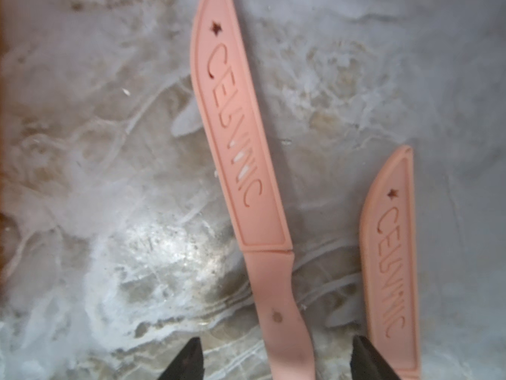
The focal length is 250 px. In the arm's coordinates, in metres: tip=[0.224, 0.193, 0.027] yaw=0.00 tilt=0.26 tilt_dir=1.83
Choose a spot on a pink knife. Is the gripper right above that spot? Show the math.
Pink knife: at (239, 157)
Spot straight below the gripper: (281, 339)
Gap right in the image: about -0.016 m
Gap up in the image: about 0.066 m
Image right, in the arm's axes = (cos(yaw), sin(yaw)) = (cos(0.00), sin(0.00)) = (1.000, 0.000)
Image up, in the arm's axes = (-sin(yaw), cos(yaw)) = (0.000, 1.000)
Move = gap right * image right + gap up * image up = -0.016 * (1.000, 0.000) + 0.066 * (0.000, 1.000) = (-0.016, 0.066) m
Goal = tip + move = (0.224, 0.193) + (-0.016, 0.066) = (0.208, 0.259) m
Distance to move = sqrt((-0.016)^2 + 0.066^2) = 0.068 m
Lined up (within 0.02 m)? 0.068 >= 0.02, so no
